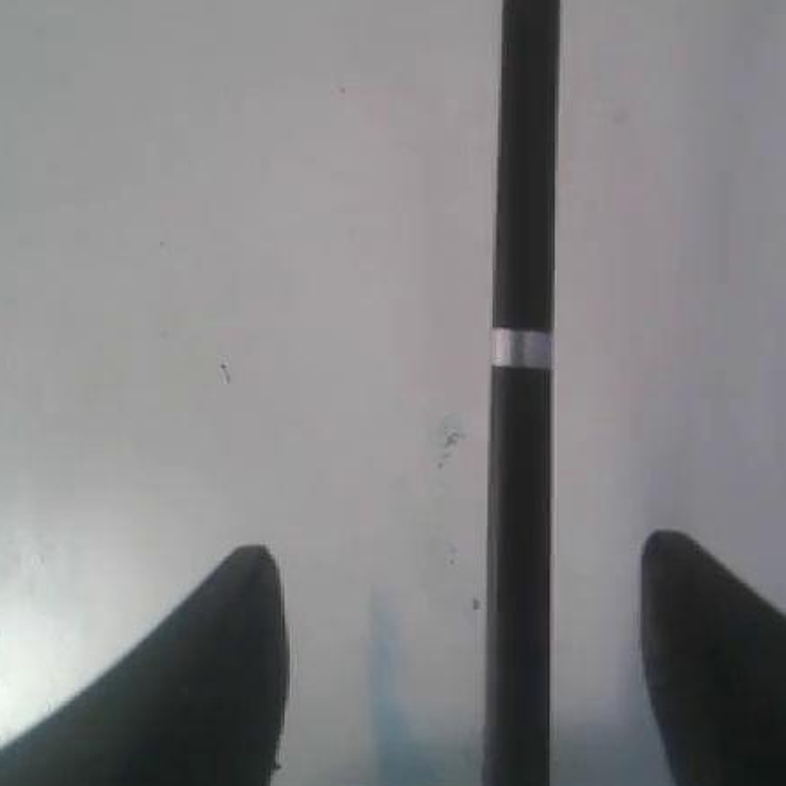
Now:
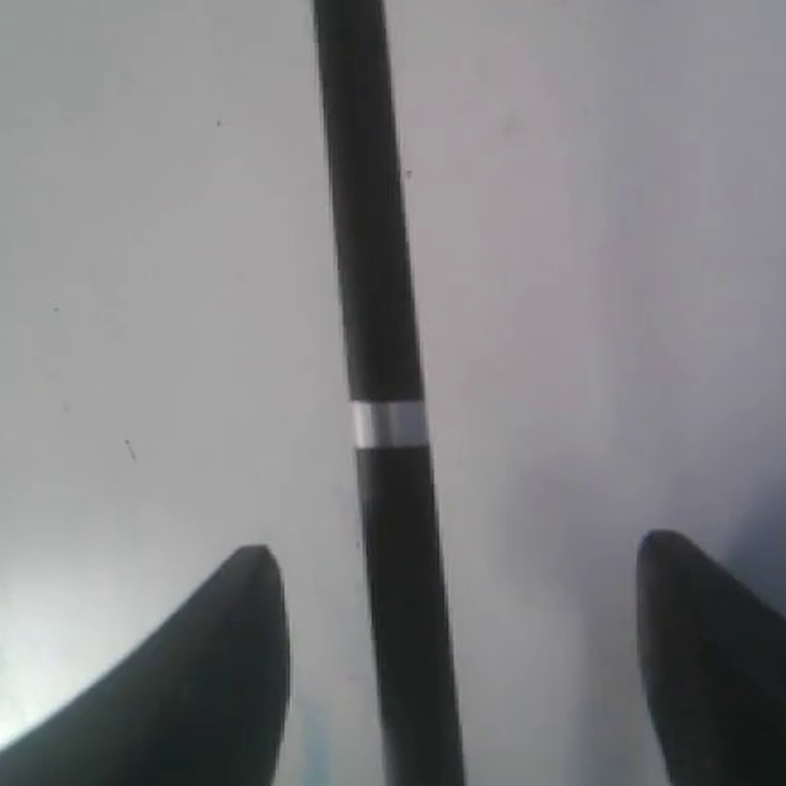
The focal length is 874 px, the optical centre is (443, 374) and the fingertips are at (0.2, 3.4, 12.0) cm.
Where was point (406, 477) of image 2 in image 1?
[531, 393]
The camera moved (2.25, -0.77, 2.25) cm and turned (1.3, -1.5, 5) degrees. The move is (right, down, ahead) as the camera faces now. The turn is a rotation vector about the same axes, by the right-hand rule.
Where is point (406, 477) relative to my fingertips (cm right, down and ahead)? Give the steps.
Same point in image 1: (531, 393)
Lens distortion: small
With the camera's turn undone = (531, 393) rotated by (-1.3, 1.5, -5) degrees = (556, 404)
Disparity in x = 556 - 406 = 150 px
Pixels from centre = 556 - 443 = 113 px
Depth = (focal length * move right - pixels from centre * move ahead) / disparity = (874 * 2.25 - 113 * 2.25) / 150 = (1966.5 - 254.25) / 150 = 1712.25 / 150 = 11.4 cm
Right of the camera = (x - centre x) * depth / focal length = (406 - 443) * 11.4 / 874 = -0.5 cm
Down from the camera = (y - centre y) * depth / focal length = (477 - 374) * 11.4 / 874 = 1.3 cm
Offset = (right, down, depth) - fingertips = (-0.5, 1.3, 11.4) - (0.2, 3.4, 12.0) = (-0.7, -2.1, -0.6) cm
Between the fingers? no
